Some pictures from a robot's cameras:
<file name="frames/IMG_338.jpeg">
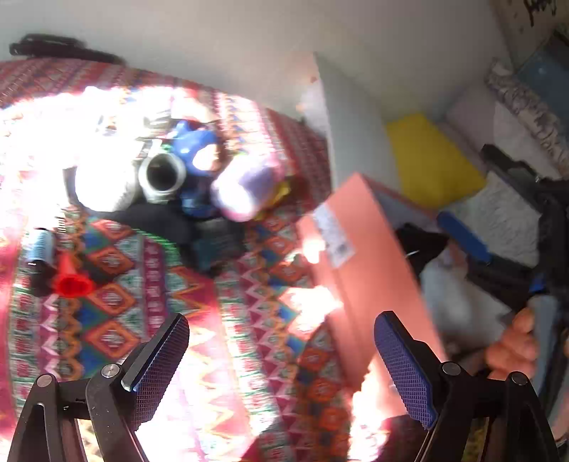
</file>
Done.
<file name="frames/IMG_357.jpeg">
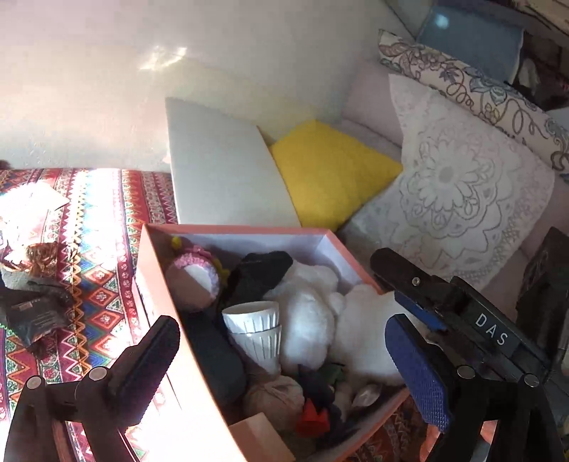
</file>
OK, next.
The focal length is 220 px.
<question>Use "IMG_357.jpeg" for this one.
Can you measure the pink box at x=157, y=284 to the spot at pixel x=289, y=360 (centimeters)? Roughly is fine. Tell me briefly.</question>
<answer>Somewhere around 18 centimeters.</answer>
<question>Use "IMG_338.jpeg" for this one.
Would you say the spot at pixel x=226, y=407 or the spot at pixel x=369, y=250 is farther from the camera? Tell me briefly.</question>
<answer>It's the spot at pixel x=369, y=250.</answer>
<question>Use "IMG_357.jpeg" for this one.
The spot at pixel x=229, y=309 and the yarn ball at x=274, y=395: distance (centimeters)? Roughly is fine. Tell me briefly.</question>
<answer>Just about 11 centimeters.</answer>
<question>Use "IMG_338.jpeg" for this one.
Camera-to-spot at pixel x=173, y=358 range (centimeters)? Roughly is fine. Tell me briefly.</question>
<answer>I'd say 8 centimeters.</answer>
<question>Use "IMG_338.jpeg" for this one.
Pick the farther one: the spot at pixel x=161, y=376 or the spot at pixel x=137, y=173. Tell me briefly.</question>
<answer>Looks like the spot at pixel x=137, y=173.</answer>
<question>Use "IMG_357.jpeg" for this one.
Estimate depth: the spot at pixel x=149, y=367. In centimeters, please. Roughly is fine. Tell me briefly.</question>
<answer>About 7 centimeters from the camera.</answer>
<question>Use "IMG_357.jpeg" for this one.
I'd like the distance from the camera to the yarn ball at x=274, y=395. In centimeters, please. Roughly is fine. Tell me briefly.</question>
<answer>Close to 20 centimeters.</answer>
